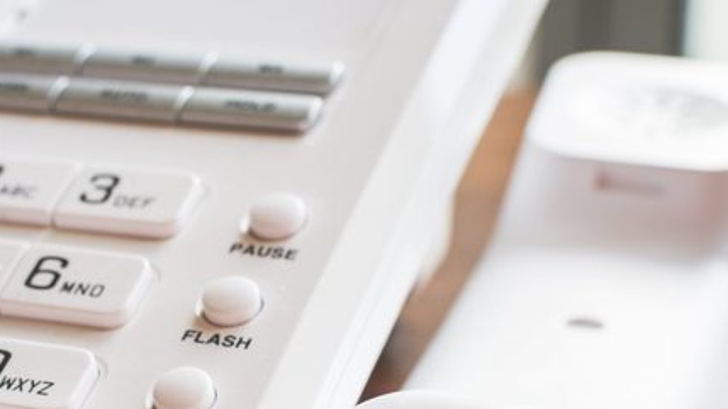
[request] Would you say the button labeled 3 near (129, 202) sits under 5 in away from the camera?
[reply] no
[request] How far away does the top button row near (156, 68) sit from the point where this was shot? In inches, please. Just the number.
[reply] 10.8
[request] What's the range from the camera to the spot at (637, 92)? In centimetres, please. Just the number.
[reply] 28.4
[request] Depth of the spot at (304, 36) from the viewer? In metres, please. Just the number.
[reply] 0.277
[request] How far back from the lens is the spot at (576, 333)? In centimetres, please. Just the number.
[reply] 25.1
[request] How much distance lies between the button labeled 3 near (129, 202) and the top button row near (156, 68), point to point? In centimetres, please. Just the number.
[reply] 2.7
